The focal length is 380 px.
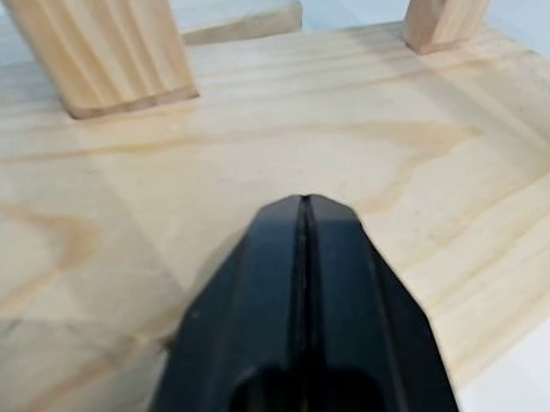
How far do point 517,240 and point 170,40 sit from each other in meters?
0.121

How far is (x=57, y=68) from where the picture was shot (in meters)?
0.114

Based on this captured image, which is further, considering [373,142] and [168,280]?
[373,142]

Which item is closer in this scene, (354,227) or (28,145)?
(354,227)

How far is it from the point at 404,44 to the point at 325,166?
10.1 centimetres

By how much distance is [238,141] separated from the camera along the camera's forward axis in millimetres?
123

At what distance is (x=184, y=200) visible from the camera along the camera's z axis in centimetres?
10.6

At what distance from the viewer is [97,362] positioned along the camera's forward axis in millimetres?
80

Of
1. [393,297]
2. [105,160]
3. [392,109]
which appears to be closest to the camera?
[393,297]

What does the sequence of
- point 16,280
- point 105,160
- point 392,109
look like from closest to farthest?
point 16,280
point 105,160
point 392,109

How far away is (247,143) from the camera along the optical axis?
0.123m

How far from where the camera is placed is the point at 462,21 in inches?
6.85

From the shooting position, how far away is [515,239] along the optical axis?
10.6 cm

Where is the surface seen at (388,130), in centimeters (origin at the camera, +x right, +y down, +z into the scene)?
(4.0, -2.7, 13.3)

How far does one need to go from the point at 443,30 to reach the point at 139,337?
175mm

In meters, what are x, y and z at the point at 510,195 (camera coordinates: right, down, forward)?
(0.074, -0.003, 0.117)

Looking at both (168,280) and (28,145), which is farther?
(28,145)

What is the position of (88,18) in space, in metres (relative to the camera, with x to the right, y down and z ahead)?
(-0.053, -0.054, 0.110)

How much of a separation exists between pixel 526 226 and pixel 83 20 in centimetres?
14.1

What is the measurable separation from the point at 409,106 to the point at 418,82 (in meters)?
0.020

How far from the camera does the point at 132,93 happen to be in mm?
125

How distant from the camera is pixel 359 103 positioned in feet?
0.467

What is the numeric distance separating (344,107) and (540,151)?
72mm
